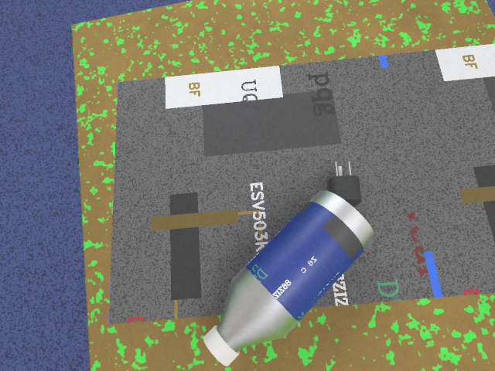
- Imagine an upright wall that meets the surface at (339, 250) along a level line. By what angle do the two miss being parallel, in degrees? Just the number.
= 61
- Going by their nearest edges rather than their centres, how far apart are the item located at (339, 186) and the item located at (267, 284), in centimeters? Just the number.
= 0.4
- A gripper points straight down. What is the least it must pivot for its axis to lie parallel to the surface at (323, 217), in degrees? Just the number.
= 68
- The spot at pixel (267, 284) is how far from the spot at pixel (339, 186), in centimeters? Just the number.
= 11.7
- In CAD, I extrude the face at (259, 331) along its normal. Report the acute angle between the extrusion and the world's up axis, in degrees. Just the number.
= 43
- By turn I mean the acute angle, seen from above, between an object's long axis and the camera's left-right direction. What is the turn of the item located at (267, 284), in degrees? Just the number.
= 44
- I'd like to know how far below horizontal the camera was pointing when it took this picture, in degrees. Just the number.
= 73
